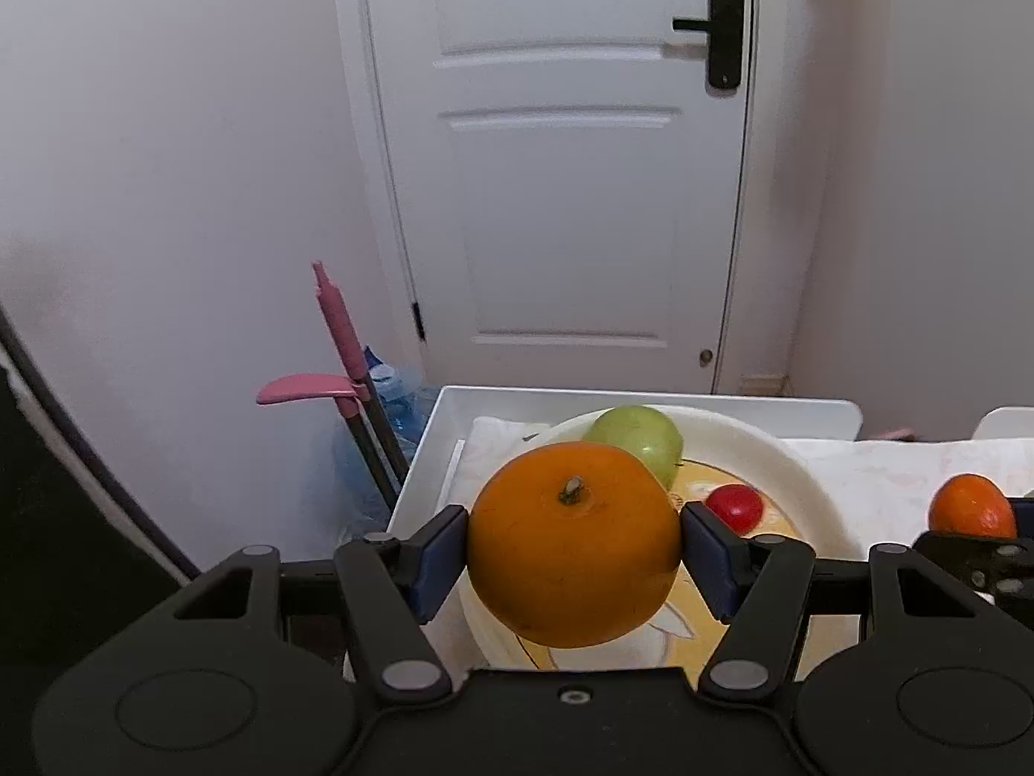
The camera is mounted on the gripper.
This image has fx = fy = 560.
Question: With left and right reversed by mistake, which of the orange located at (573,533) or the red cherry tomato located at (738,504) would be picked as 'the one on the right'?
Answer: the orange

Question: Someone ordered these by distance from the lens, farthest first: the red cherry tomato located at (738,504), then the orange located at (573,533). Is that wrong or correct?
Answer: correct

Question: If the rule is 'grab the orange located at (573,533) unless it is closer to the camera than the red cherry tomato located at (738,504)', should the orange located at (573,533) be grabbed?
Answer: no

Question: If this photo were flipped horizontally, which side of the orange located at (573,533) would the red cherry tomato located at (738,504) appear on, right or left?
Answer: left

